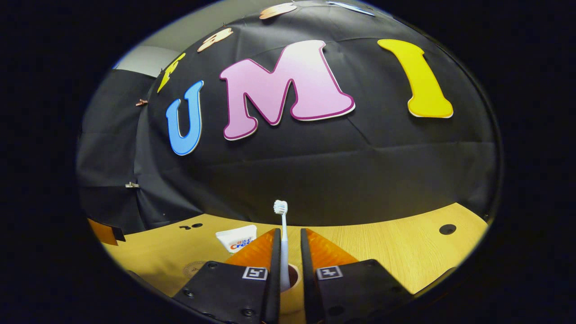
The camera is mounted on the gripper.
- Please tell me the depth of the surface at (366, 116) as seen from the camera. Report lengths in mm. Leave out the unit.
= 269
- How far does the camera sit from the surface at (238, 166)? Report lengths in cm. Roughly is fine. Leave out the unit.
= 41
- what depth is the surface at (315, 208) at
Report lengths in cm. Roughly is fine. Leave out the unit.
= 37
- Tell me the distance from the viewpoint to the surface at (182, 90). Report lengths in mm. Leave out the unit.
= 417
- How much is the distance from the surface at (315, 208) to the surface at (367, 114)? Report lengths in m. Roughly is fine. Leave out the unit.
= 0.30
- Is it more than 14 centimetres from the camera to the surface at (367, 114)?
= yep
